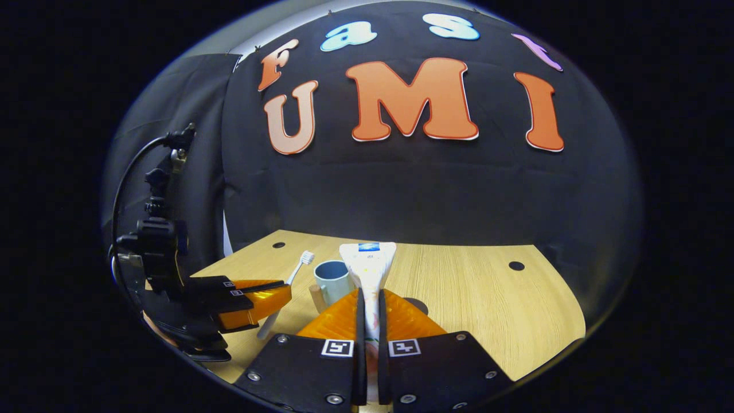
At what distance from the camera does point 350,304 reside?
0.112 metres

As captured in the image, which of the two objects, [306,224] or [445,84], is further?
[306,224]

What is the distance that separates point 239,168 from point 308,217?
45.8 centimetres

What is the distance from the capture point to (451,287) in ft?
1.135

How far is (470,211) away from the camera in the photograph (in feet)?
1.554

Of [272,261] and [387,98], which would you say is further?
[272,261]

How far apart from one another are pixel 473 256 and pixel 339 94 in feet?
2.206

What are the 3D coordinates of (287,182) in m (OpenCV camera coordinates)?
(-0.328, -0.130, 0.665)

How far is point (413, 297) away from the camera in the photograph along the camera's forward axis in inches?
13.11

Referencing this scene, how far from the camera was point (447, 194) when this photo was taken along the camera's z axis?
47.7 cm

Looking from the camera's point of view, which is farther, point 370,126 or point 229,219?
point 229,219

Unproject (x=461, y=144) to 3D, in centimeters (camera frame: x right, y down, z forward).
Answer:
(23.5, -19.6, 40.1)

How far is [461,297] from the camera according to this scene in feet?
1.002

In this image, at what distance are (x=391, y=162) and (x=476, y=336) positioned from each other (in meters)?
0.505

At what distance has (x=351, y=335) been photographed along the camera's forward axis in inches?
2.98

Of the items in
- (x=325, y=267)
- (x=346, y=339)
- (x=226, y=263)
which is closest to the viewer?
(x=346, y=339)

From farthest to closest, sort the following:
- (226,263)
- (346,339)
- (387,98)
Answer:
(226,263), (387,98), (346,339)

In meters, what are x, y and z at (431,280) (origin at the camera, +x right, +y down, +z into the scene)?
(0.141, 0.180, 0.379)

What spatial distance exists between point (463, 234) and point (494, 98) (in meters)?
0.464

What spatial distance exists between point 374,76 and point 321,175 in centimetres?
40.7

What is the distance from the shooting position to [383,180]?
528 mm

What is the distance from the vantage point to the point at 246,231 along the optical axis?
79.9 centimetres

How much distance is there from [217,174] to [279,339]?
962mm
